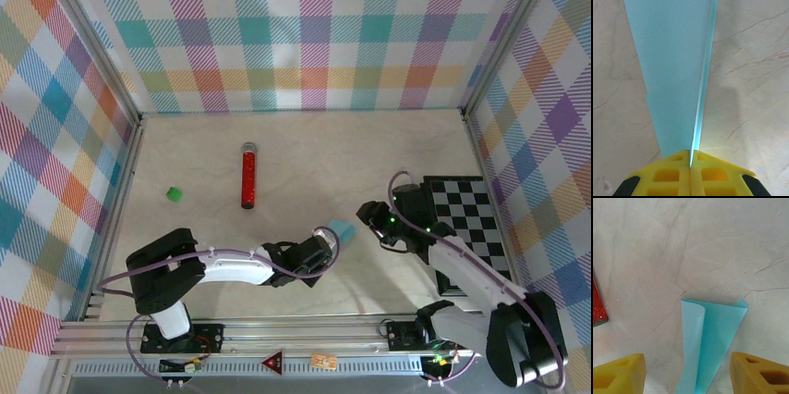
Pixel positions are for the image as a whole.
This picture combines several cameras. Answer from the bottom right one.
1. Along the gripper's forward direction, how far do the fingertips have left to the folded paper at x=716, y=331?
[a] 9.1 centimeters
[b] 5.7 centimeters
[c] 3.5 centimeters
a
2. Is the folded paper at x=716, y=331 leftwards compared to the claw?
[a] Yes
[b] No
b
